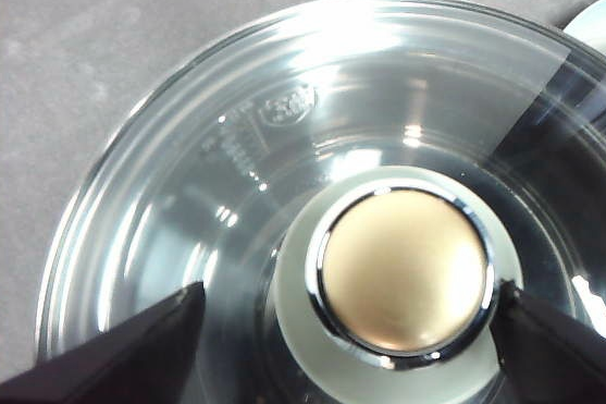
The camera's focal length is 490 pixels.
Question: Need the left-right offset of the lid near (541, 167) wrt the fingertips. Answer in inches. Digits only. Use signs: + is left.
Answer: -3.5

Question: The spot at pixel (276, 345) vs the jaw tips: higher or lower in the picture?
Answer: lower

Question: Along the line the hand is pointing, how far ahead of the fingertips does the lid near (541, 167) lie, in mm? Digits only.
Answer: 100

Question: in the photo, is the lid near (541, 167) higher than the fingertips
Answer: yes

